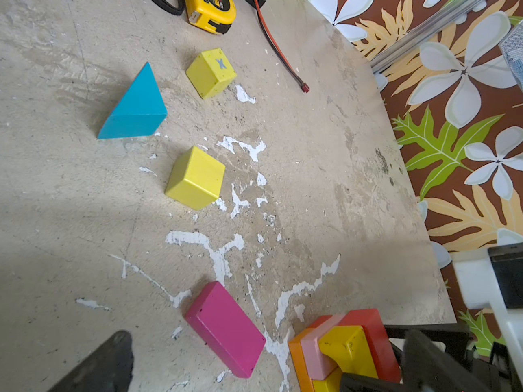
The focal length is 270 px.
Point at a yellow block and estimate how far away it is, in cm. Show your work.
Location: (194, 183)
Edge pixels: (184, 204), (209, 155)
Size in the image = √((209 - 184)² + (204 - 155)²) = 55 px
True size ≈ 3.9 cm
Depth = focal length × true size / size in the image = 270 × 3.9 / 55 = 19.1 cm
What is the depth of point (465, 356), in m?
0.22
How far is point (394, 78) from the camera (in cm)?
82.2
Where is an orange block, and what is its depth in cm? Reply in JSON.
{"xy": [295, 344], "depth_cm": 23.9}
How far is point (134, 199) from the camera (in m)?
0.19
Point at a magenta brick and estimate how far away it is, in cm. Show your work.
Location: (216, 316)
Edge pixels: (198, 296), (256, 364)
Size in the image = √((256 - 198)² + (364 - 296)²) = 89 px
True size ≈ 6.4 cm
Depth = focal length × true size / size in the image = 270 × 6.4 / 89 = 19.4 cm
